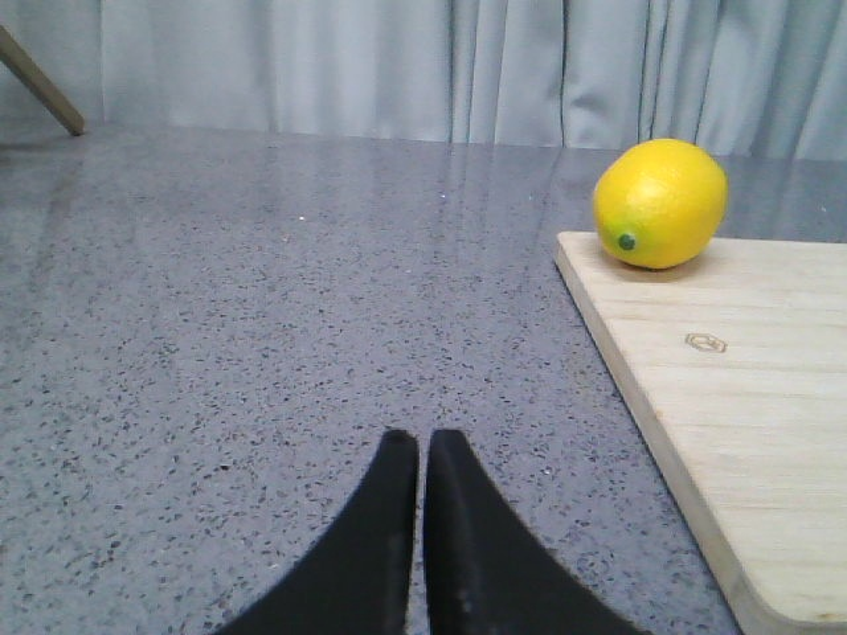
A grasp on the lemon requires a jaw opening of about 67 mm.
